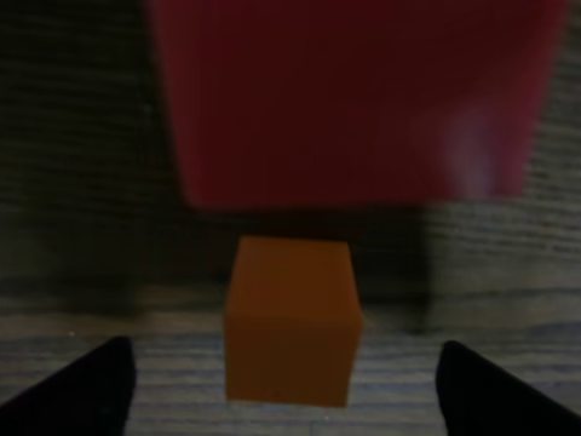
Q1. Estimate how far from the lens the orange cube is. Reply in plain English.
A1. Roughly 2.8 inches from the viewpoint.

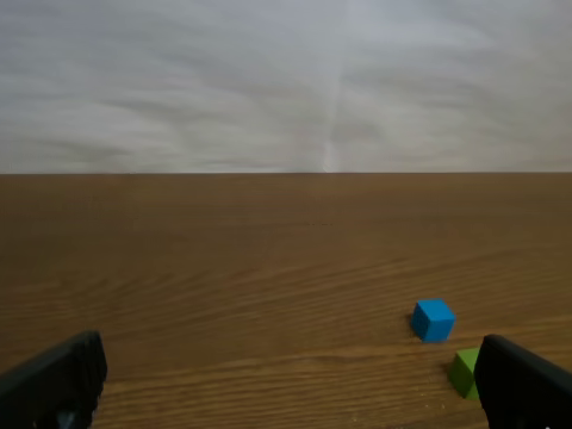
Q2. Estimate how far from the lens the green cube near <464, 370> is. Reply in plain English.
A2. Roughly 12.2 inches from the viewpoint.

